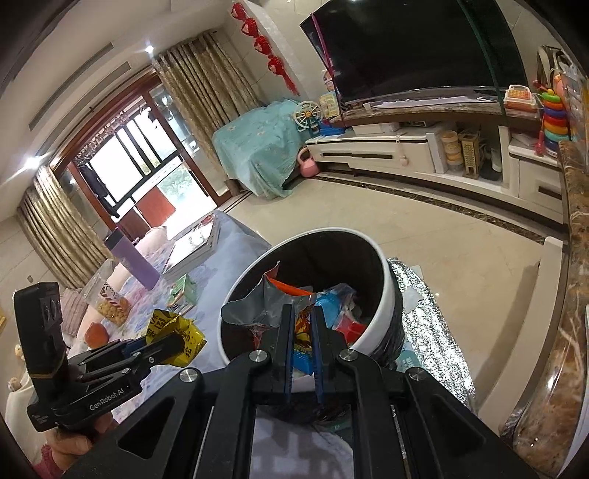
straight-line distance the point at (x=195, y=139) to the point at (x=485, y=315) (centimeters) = 291.2
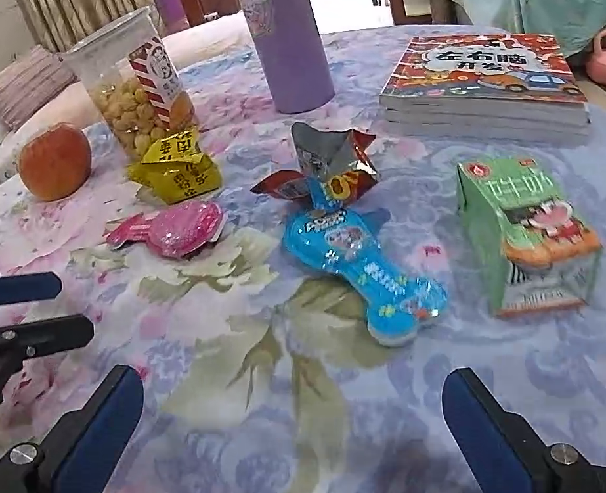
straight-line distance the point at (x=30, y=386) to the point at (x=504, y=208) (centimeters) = 28.1
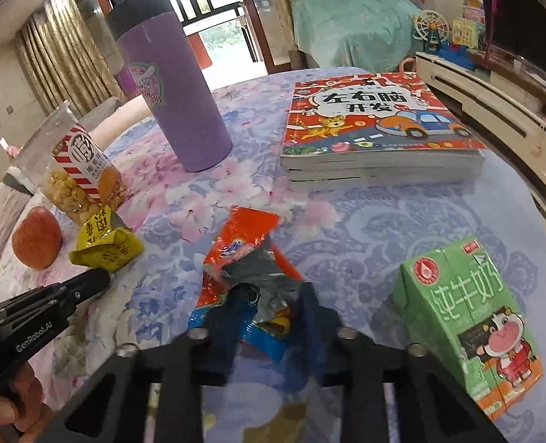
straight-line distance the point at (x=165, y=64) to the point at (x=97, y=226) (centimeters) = 14.7
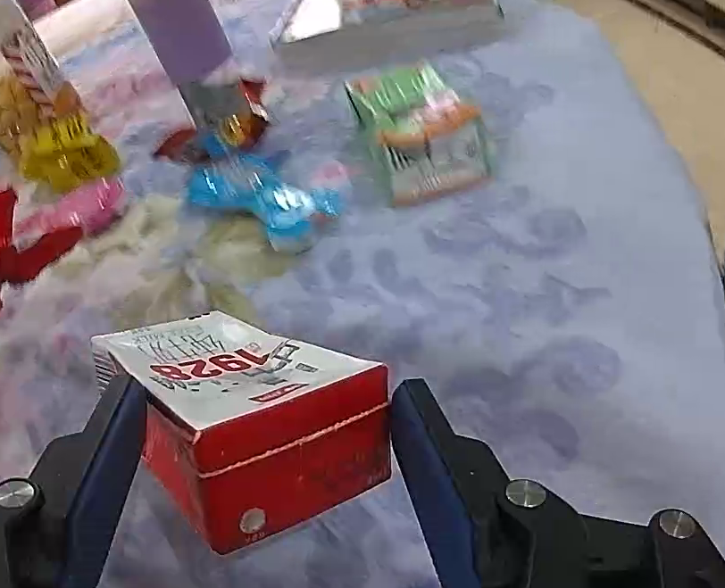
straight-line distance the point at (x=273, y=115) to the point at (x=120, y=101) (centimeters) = 20.7
